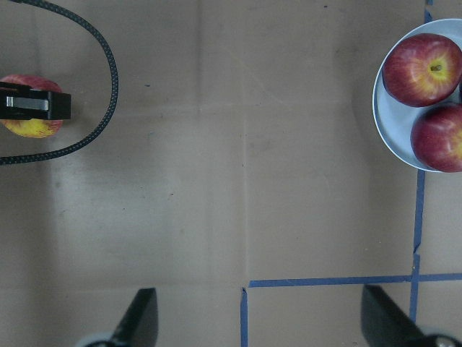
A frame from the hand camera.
> When the gripper slides sideways to push the darker red apple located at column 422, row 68, which side of the gripper leads, left or right, from the camera's view?
right
> For someone facing the lens head-on, which arm, left or right, could reach the darker red apple without crossing their body?
left
> With the gripper at the image centre, which of its sides is less likely to bump the plate located at column 395, row 118, left or right?
left
